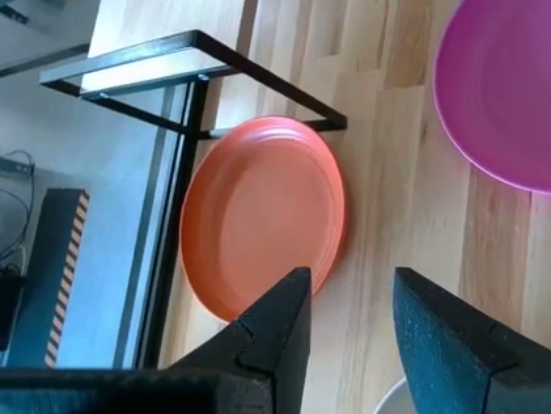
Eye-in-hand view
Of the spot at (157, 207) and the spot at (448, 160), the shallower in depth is the spot at (448, 160).
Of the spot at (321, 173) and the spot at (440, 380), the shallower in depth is the spot at (440, 380).
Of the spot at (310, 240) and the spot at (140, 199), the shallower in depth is the spot at (310, 240).
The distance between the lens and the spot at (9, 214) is 296.5 cm.
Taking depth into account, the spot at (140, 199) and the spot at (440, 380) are 211.7 cm apart.
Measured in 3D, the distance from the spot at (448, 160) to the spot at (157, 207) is 33.7 cm.
